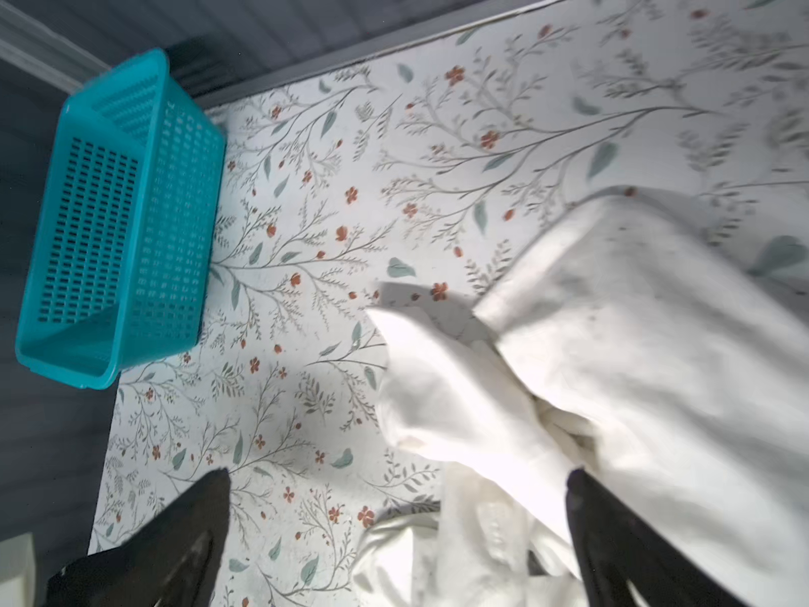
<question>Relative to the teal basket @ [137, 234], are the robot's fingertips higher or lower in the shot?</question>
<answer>In the shot, the robot's fingertips appear lower than the teal basket @ [137, 234].</answer>
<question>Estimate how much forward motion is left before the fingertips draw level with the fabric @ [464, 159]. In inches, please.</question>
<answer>Around 10.4 inches to go.</answer>
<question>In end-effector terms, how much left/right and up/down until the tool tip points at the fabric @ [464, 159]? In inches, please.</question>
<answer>2.5 inches right and 2.1 inches up, roughly.</answer>
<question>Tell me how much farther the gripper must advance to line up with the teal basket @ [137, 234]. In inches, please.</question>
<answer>11.0 inches forward.</answer>
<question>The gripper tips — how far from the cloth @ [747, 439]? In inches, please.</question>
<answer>About 6.6 inches from the cloth @ [747, 439].</answer>
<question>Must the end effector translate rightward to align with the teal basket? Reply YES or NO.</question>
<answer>NO</answer>
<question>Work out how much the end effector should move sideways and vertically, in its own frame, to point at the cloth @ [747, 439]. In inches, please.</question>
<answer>The gripper should go 6.2 inches right and 1.3 inches down.</answer>
